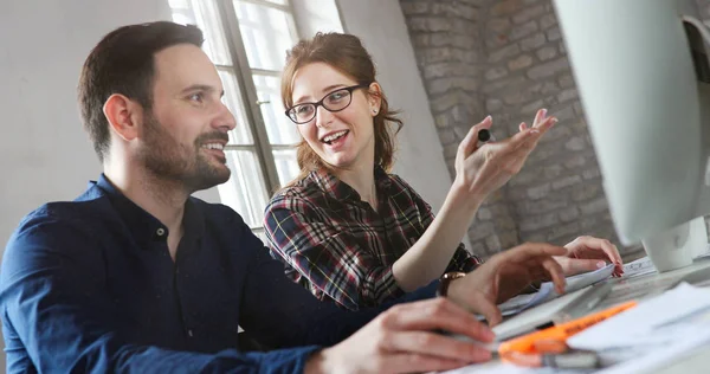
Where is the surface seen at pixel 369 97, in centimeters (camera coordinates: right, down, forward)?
(4, -22, 193)

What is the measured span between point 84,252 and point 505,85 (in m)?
3.89

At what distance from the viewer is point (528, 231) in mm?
4457

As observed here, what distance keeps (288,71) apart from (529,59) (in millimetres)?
2873

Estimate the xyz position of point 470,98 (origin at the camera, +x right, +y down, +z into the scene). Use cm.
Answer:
(65, -49, 445)

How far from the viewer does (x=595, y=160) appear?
4414 millimetres

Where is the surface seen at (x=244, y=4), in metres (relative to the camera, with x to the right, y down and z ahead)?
(-0.42, -0.70, 3.05)

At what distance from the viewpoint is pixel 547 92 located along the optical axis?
446cm

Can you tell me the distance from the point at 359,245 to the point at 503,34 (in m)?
3.33

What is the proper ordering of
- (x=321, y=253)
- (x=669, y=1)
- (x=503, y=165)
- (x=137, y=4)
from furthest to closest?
1. (x=137, y=4)
2. (x=321, y=253)
3. (x=503, y=165)
4. (x=669, y=1)

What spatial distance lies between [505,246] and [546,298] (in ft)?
11.3

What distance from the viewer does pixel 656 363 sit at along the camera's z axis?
398mm

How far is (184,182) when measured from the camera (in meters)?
1.17

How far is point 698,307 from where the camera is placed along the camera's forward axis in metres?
0.49

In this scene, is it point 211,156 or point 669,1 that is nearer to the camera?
point 669,1

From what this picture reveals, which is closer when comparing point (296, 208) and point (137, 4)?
point (296, 208)

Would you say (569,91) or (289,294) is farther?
(569,91)

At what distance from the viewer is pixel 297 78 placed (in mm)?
1877

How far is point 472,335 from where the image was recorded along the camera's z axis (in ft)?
1.95

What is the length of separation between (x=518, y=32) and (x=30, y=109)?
337 centimetres

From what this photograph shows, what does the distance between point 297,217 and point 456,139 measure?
2725 mm

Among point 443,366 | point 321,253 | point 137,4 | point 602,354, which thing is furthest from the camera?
point 137,4

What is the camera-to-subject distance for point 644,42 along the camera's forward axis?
65 centimetres
